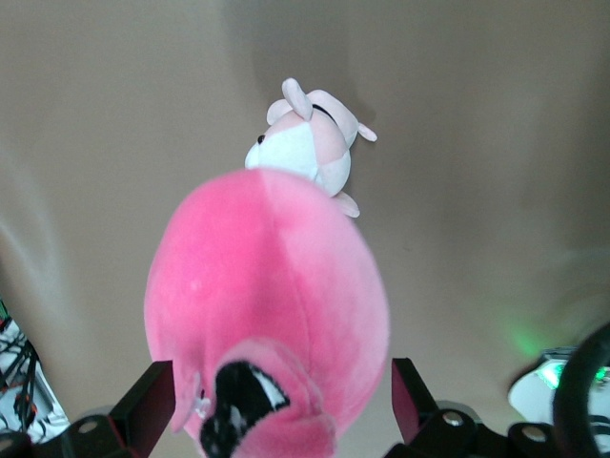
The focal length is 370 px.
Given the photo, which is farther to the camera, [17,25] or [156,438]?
[17,25]

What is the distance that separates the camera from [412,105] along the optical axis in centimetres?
51.3

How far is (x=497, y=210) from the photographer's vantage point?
59.8 cm

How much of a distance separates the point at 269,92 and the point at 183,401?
422 millimetres

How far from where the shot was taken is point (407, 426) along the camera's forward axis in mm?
126

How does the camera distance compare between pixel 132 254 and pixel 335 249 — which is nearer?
pixel 335 249

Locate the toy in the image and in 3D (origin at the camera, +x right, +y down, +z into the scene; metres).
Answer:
(268,285), at (-0.017, 0.024, 0.157)

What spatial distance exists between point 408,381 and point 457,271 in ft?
1.848

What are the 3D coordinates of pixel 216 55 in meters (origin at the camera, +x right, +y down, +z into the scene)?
(-0.114, -0.221, 0.464)

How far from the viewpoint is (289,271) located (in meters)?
0.161

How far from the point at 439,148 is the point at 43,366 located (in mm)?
779

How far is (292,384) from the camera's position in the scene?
0.133 meters

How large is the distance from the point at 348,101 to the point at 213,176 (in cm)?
21.6

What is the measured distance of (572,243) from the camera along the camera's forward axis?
636 millimetres

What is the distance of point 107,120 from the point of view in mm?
487

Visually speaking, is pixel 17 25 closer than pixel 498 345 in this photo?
Yes

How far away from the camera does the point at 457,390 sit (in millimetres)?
778

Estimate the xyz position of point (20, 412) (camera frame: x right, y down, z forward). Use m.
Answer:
(-0.552, 0.350, 0.705)
